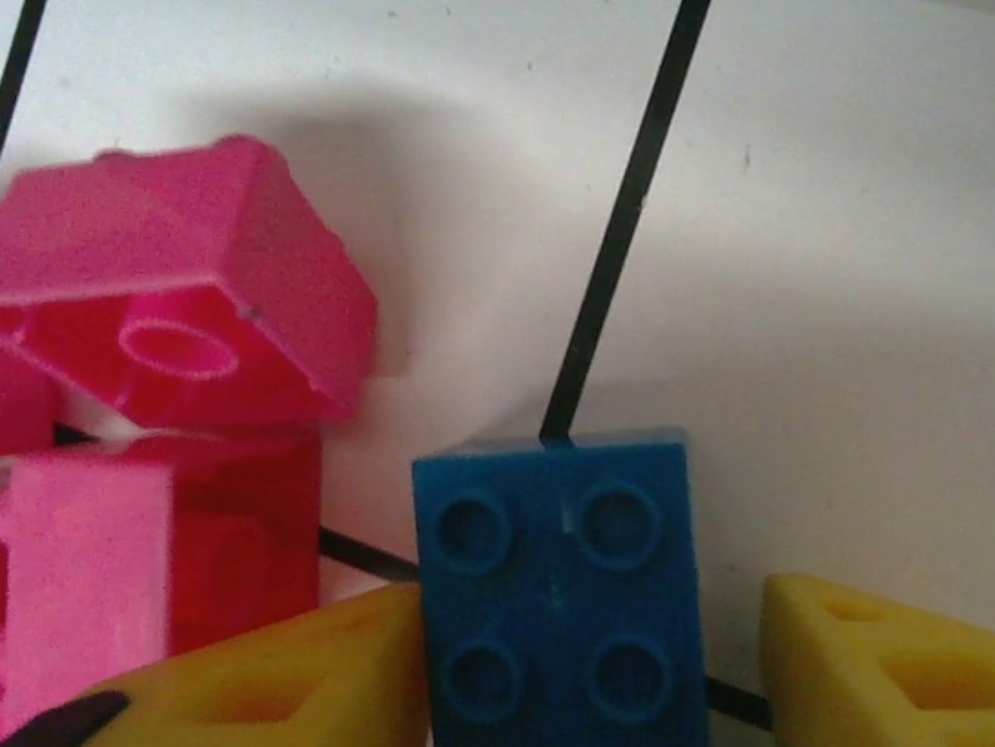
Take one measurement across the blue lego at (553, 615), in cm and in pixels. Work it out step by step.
True size: about 3.1 cm
Endpoints: (424, 624), (699, 607)
Size in pixels = sqrt((699 - 424)^2 + (624 - 607)^2) = 276 px
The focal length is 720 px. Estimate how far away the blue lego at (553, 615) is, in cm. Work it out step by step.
Distance from the camera = focal length * true size / size in pixels = 720 * 3.1 / 276 = 8.1 cm
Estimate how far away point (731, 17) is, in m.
0.097
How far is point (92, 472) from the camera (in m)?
0.076
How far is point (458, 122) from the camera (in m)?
0.102
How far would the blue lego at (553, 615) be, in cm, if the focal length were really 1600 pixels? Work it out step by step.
Distance from the camera = focal length * true size / size in pixels = 1600 * 3.1 / 276 = 18.0 cm
